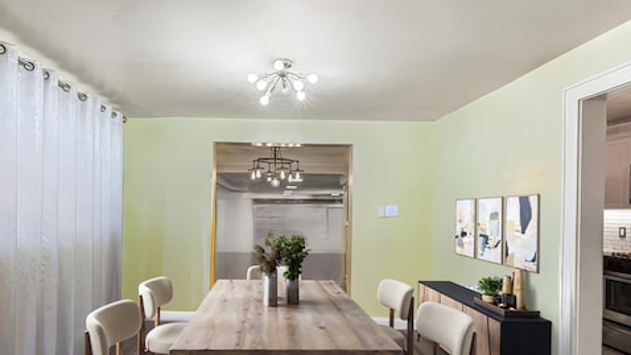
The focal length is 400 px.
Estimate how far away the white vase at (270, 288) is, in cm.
237.1
